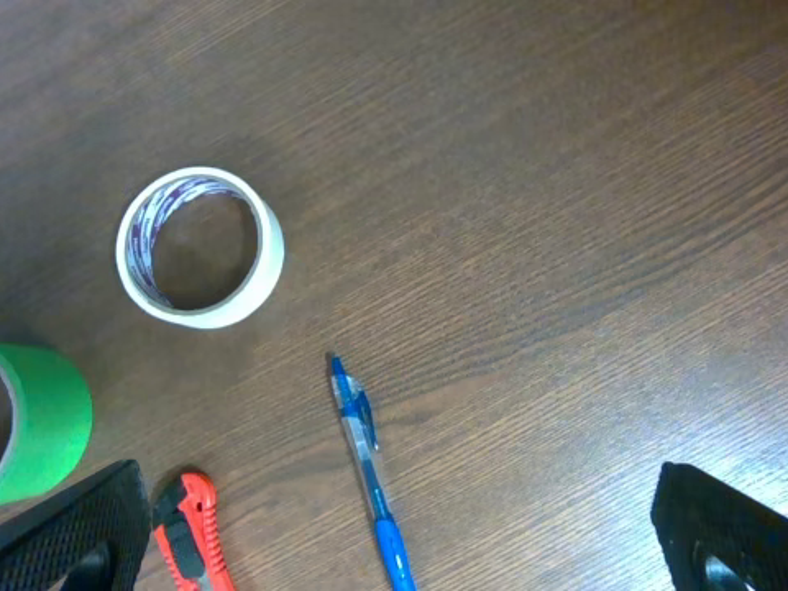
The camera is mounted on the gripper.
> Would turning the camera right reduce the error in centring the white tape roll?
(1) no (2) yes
(1) no
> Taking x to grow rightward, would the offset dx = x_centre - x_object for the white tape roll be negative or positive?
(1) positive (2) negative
(1) positive
